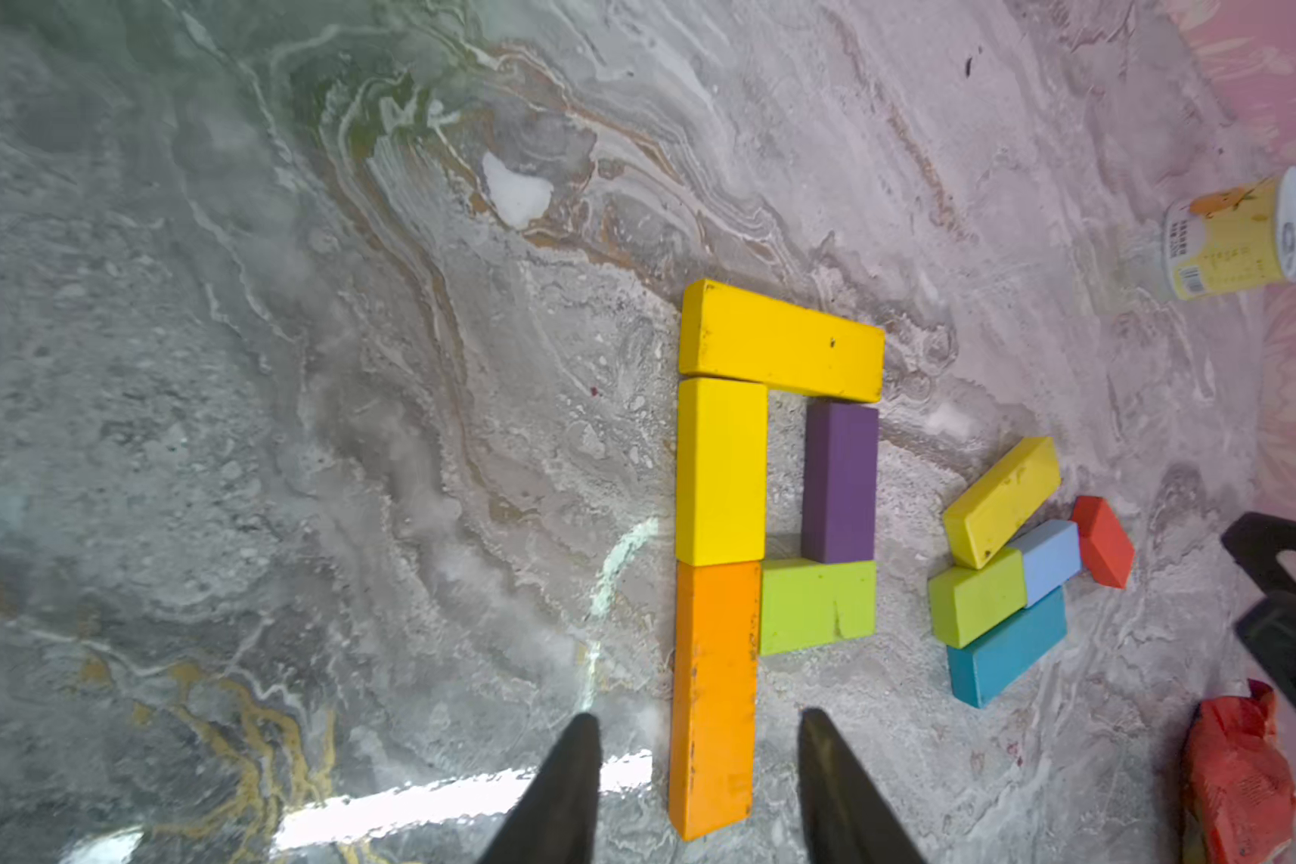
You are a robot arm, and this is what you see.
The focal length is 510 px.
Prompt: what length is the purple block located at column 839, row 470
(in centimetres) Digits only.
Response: 4.9

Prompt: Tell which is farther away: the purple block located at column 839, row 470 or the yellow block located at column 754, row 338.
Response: purple block

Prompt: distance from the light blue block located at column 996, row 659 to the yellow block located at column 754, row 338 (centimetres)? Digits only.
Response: 18.3

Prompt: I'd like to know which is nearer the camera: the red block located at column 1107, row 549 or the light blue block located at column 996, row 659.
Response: light blue block

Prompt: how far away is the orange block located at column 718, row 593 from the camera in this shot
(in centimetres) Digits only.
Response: 14.4

